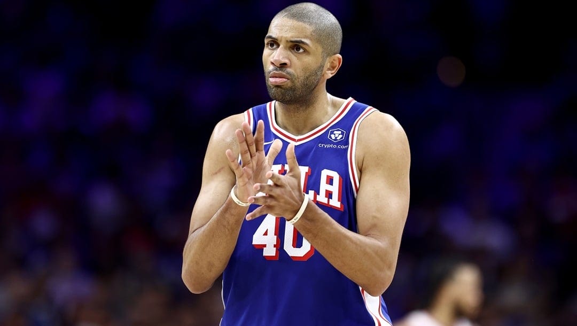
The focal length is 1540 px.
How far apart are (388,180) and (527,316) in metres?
11.7

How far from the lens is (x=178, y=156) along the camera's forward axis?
22.4 m

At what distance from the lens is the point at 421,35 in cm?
2442

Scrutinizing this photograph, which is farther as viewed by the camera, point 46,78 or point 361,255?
point 46,78

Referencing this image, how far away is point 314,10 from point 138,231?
12572mm

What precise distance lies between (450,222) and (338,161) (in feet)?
42.8

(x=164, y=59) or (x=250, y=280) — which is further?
(x=164, y=59)

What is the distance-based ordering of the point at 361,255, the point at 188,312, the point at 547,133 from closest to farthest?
the point at 361,255
the point at 188,312
the point at 547,133

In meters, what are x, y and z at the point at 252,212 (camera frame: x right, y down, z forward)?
(-0.16, 0.23, 6.99)

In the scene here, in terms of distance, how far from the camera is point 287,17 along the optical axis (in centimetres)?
838

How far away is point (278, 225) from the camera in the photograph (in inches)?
321

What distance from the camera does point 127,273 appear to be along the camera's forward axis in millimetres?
19547

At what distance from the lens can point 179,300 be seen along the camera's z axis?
1936 centimetres

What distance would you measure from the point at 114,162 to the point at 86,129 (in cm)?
76

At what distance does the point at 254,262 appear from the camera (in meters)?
8.12

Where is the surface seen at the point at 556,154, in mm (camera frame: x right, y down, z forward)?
(3881, -127, 22297)

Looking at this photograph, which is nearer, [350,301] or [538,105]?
[350,301]

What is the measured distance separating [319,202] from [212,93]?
15.6m

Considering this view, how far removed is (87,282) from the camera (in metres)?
19.4

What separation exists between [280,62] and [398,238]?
3.64 feet

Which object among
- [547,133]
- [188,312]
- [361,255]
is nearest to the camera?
[361,255]

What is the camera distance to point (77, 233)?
20.5 metres

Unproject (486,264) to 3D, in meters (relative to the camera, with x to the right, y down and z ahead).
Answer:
(2.58, 1.33, 20.09)
